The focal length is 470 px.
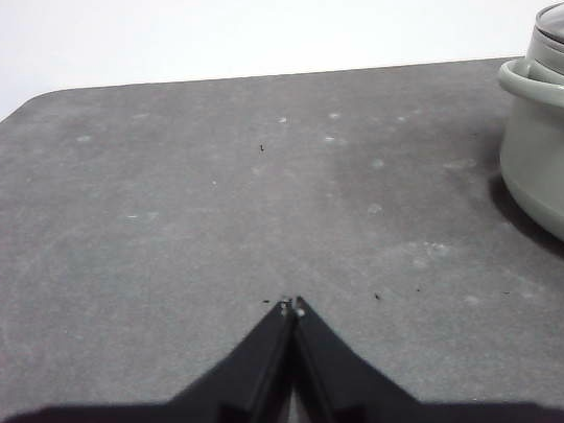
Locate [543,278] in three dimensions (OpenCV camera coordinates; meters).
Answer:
(0.173, 0.044, 0.311)

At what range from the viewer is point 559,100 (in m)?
0.27

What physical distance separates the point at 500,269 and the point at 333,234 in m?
0.12

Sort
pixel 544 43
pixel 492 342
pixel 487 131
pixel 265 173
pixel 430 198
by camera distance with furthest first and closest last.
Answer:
pixel 487 131 → pixel 265 173 → pixel 430 198 → pixel 544 43 → pixel 492 342

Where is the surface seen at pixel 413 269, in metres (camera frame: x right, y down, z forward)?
(0.091, 0.041, 0.327)

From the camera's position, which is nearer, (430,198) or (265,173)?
(430,198)

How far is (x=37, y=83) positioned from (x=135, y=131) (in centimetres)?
26.0

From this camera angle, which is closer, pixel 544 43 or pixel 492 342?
pixel 492 342

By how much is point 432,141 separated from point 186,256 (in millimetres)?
294

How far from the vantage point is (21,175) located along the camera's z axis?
1.609 feet

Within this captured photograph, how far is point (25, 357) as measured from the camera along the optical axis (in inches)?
11.10

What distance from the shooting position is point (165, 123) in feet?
1.95

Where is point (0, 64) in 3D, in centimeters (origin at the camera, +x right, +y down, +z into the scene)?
(-41.2, -21.6, 70.9)

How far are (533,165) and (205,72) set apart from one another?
543mm

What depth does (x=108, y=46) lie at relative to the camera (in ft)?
2.34

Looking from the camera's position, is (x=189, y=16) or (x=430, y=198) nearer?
(x=430, y=198)

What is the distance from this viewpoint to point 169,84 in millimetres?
742

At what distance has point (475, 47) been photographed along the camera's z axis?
0.76m

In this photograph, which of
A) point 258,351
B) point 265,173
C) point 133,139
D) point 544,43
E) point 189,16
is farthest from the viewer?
point 189,16

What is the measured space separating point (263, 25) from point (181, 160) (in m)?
0.32

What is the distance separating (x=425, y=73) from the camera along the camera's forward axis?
70.4 cm

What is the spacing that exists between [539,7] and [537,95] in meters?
0.58

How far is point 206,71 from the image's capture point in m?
0.74
